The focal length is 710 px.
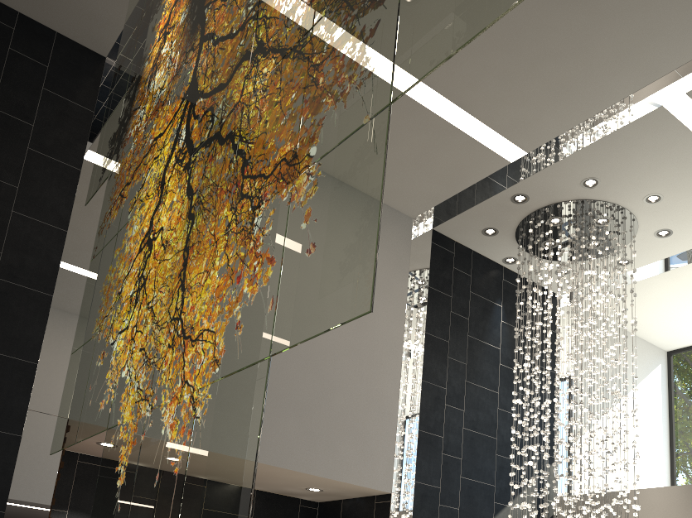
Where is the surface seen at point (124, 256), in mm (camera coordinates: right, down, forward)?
(-1080, -4, 3577)

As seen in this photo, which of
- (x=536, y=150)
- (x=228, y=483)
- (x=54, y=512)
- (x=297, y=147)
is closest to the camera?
(x=228, y=483)

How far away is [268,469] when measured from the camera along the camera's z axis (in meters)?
6.34

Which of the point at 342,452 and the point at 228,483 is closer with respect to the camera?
the point at 228,483

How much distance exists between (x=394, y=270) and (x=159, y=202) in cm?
474

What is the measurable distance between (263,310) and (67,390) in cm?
209

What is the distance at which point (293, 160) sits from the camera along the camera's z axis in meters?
2.29

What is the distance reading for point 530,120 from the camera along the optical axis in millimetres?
6763

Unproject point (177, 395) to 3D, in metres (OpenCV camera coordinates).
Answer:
(-0.58, 0.47, 2.44)

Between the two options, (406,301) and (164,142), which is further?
(406,301)

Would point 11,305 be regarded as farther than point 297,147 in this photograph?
Yes

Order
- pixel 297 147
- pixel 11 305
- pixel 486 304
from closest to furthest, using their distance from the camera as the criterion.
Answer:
pixel 297 147 → pixel 11 305 → pixel 486 304

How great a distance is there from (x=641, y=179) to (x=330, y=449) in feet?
13.2

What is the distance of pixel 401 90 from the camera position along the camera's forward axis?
1.89 metres

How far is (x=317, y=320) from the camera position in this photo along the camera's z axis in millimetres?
1831

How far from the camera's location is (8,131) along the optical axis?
584 cm

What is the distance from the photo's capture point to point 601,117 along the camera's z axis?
262 inches

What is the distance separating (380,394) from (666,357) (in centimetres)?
584

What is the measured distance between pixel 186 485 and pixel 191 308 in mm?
701

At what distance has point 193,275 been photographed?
2.69 metres

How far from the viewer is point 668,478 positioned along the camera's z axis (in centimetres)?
994

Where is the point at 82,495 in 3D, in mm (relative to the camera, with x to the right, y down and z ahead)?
(-2450, 2156, 6320)

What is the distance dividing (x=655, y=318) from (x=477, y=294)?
121 inches
